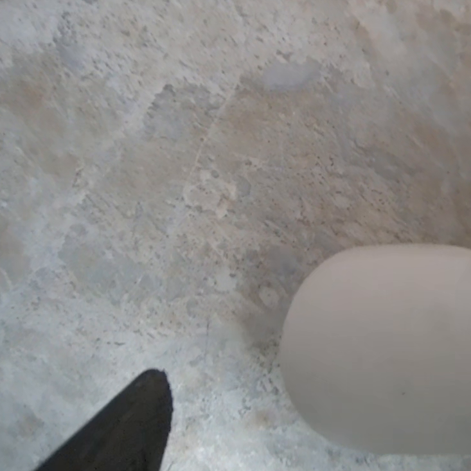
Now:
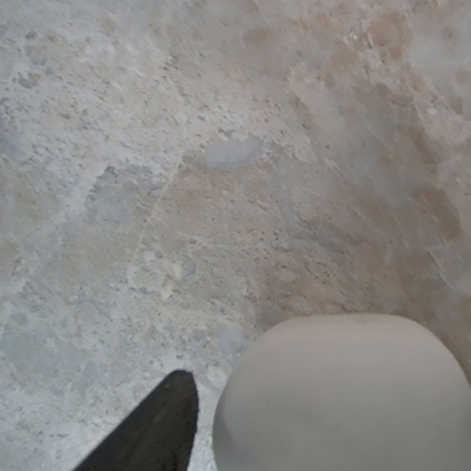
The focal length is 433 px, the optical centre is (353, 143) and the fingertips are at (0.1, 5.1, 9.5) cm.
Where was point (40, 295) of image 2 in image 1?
[99, 208]
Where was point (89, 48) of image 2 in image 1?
out of view
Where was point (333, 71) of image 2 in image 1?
out of view
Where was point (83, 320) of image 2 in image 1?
[140, 234]
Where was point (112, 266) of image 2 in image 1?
[168, 184]
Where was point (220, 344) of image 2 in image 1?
[272, 265]
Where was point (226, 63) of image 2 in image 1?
out of view
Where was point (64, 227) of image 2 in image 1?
[123, 142]
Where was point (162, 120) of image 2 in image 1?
[221, 40]
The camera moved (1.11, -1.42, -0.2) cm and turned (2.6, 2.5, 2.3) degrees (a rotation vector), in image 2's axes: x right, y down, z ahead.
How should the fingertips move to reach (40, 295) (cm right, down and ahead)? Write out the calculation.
In image 1: (99, 208)
Lens distortion: small, but non-square pixels can throw off triangulation
Estimated depth ≈ 12.2 cm
Right of the camera ≈ -8.8 cm
Down from the camera ≈ 4.0 cm
From the fingertips = (right, down, depth) - fingertips = (-8.8, 4.0, 12.2) - (0.1, 5.1, 9.5) = (-8.9, -1.1, 2.7) cm
Between the fingers? no
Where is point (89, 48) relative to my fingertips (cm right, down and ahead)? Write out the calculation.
In image 1: out of view, so can't triangulate
Estimated depth ≈ 12.7 cm
Right of the camera ≈ -7.7 cm
Down from the camera ≈ -2.6 cm
From the fingertips = (right, down, depth) - fingertips = (-7.7, -2.6, 12.7) - (0.1, 5.1, 9.5) = (-7.8, -7.7, 3.2) cm
Between the fingers? no
